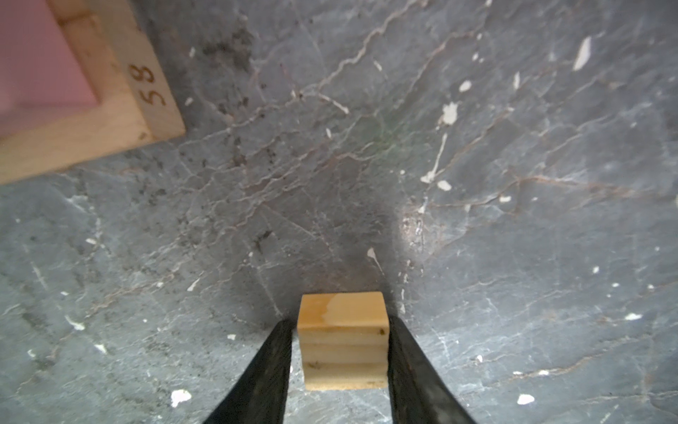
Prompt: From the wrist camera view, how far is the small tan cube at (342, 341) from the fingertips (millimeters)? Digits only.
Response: 16

